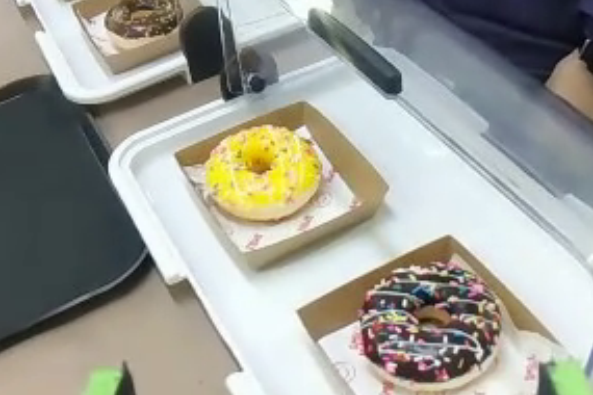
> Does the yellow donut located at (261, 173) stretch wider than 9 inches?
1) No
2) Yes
1
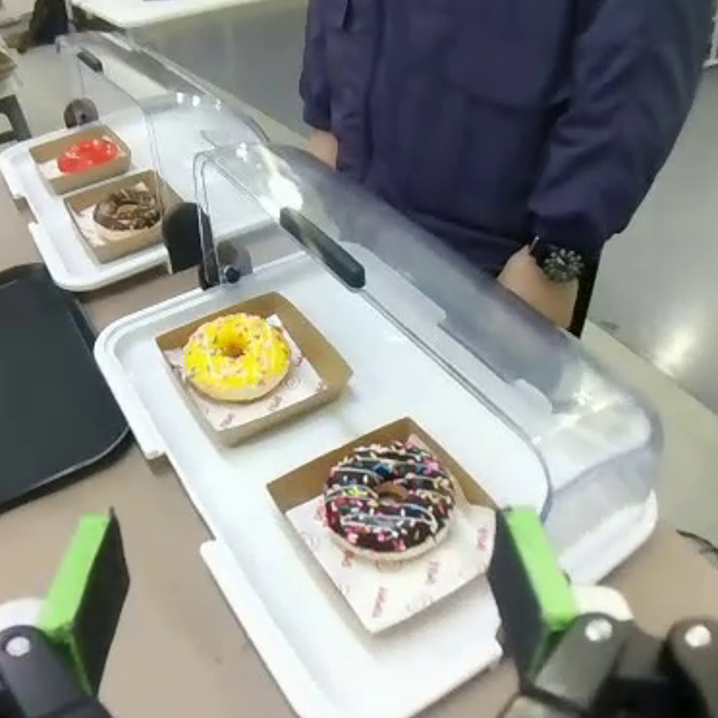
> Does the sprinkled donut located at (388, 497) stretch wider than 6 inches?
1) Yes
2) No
2
